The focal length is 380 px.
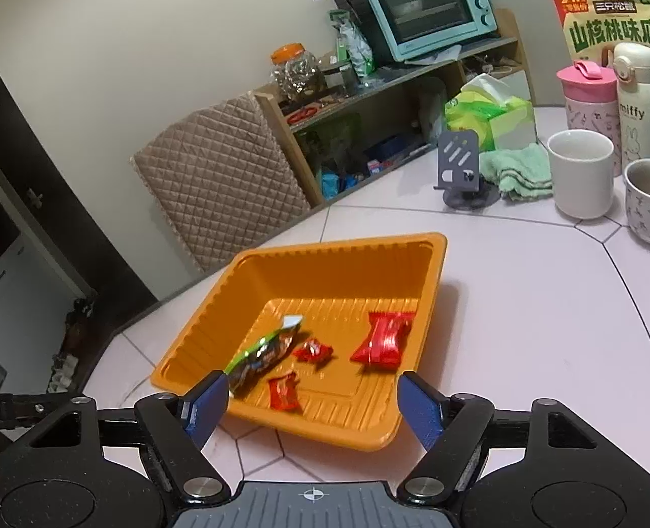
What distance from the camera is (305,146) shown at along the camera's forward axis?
129.1cm

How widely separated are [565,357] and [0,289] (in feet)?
9.333

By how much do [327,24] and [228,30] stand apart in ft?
1.165

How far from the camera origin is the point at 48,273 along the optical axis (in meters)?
2.470

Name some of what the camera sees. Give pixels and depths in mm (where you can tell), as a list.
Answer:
- larger red packet (382, 342): 327 mm
- pink tumbler (587, 90): 344 mm
- silver-green packet (264, 357): 382 mm
- seed bag (617, 24)
- miffy flask (640, 100)

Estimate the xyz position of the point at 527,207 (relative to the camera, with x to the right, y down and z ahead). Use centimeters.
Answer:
(25.9, -7.5, 43.1)

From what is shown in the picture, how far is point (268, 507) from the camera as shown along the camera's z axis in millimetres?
51

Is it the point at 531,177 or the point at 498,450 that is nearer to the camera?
the point at 498,450

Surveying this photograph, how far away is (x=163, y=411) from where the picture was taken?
8.1 centimetres

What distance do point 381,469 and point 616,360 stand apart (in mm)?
220

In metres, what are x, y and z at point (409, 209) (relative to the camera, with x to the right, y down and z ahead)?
(0.121, -0.079, 0.533)

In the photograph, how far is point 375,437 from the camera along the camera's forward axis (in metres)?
0.222

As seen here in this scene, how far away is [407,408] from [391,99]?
1.457 meters

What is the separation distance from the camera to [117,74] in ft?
3.425

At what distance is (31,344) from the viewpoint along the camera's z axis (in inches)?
75.70

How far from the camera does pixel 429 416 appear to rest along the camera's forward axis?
0.101 m

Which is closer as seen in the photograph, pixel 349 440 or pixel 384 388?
pixel 349 440
